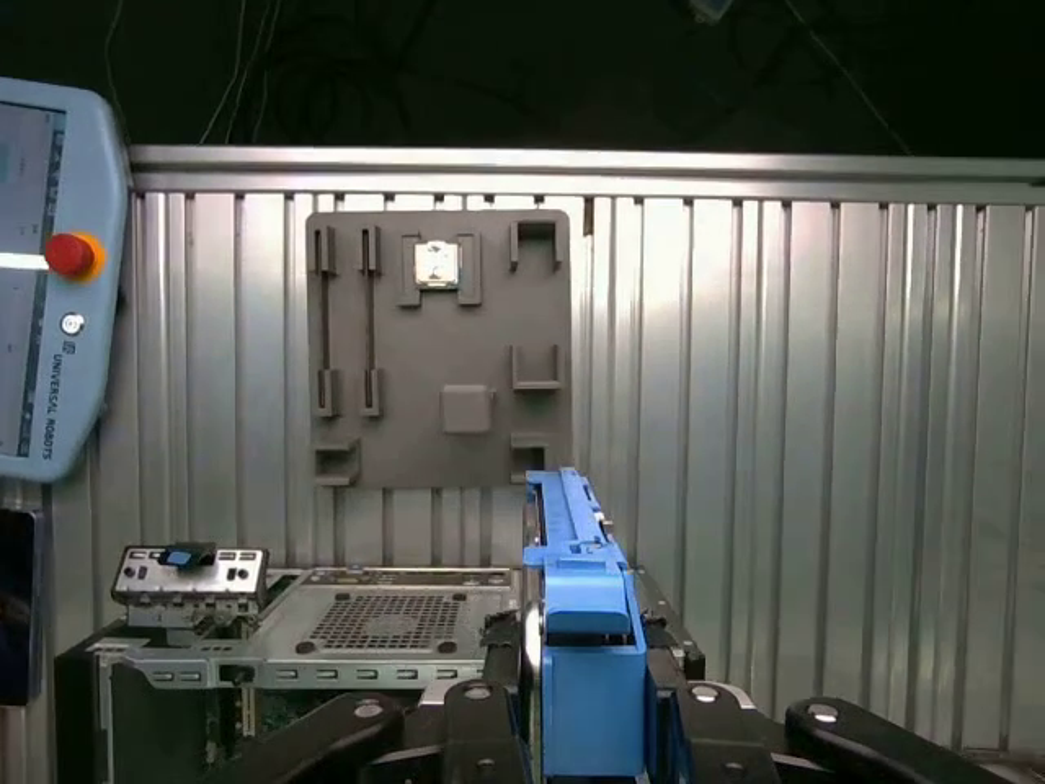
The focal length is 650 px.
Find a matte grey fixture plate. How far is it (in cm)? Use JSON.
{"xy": [443, 350], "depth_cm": 50.8}
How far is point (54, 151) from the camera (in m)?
0.47
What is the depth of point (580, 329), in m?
0.52
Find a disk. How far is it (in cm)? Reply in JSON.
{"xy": [572, 557], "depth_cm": 15.1}
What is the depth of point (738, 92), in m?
1.31
